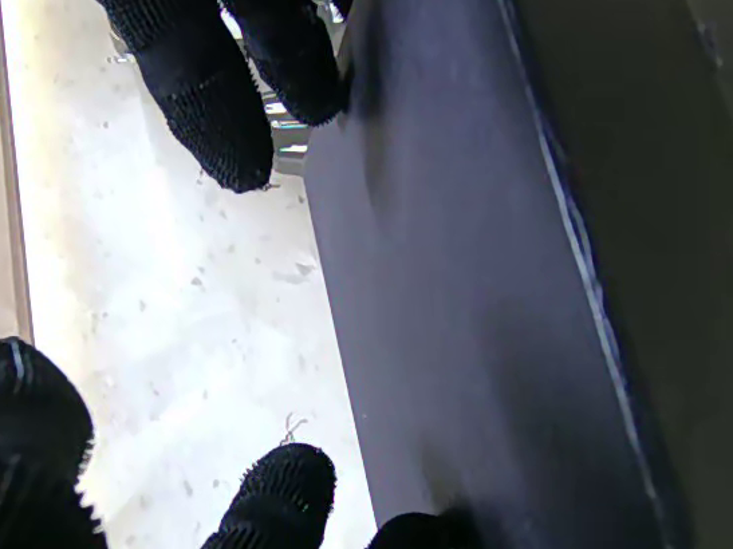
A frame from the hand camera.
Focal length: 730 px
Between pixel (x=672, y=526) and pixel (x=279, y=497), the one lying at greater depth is pixel (x=279, y=497).
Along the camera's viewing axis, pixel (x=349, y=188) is 206 mm out.
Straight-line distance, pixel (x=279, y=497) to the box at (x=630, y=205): 77 mm.
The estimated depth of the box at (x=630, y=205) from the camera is 114 mm.
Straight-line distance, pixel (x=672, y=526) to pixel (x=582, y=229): 43 mm.
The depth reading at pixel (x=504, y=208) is 127 mm.
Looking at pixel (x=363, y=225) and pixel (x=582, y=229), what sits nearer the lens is pixel (x=582, y=229).
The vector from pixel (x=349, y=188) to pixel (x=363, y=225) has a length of 14 mm.
